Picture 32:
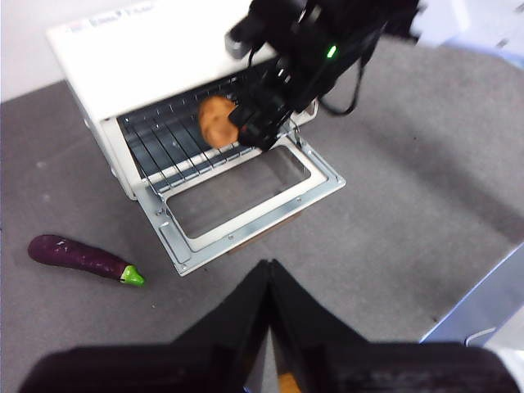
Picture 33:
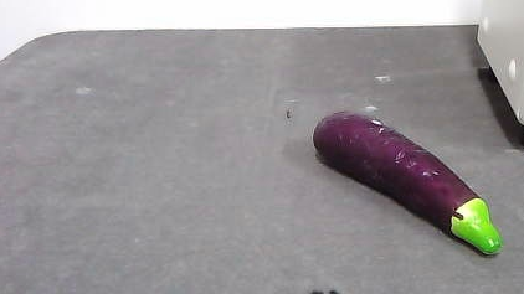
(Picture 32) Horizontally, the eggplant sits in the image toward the left.
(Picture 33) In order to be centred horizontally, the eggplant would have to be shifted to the left.
